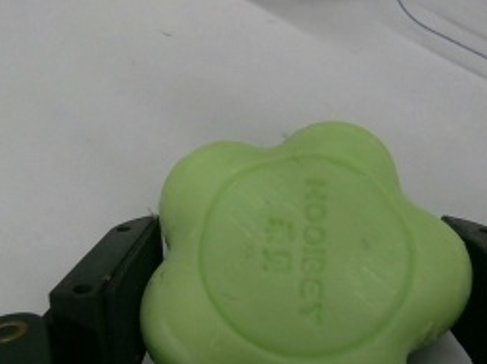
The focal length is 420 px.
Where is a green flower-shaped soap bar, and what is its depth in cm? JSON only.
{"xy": [311, 280], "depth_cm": 6.5}
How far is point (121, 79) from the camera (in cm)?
12.9
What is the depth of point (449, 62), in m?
0.135
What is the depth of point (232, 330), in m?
0.074
